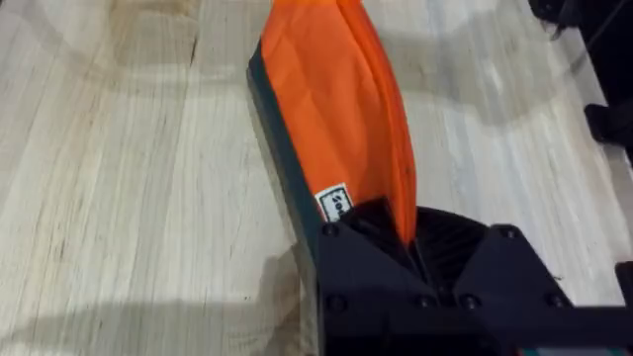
Q1. the spot at pixel (242, 254) vs the spot at pixel (406, 23), which is further away
A. the spot at pixel (406, 23)
B. the spot at pixel (242, 254)
A1. A. the spot at pixel (406, 23)

Q2. Find the distance between the spot at pixel (242, 254) and the spot at pixel (202, 332).
A. 422 millimetres
B. 106 millimetres
C. 53 millimetres
D. 212 millimetres
A2. C. 53 millimetres

Q3. For the spot at pixel (447, 53) and the spot at pixel (202, 332), which is farther from the camera?
A. the spot at pixel (202, 332)
B. the spot at pixel (447, 53)
A3. B. the spot at pixel (447, 53)

Q4. depth of the spot at pixel (84, 199)
A. 233 millimetres
B. 396 millimetres
A4. A. 233 millimetres

Q5. The spot at pixel (512, 40) is how far from the spot at pixel (447, 53)?
A. 99 millimetres
B. 56 millimetres
A5. A. 99 millimetres

Q6. Which lies at the greater depth: the spot at pixel (512, 40) or the spot at pixel (46, 135)?
A. the spot at pixel (512, 40)
B. the spot at pixel (46, 135)
A6. A. the spot at pixel (512, 40)

Q7. I'd like to know the distance between the spot at pixel (84, 199) and the spot at pixel (46, 135).
A. 546 millimetres
B. 52 millimetres
C. 250 millimetres
D. 114 millimetres
A7. B. 52 millimetres

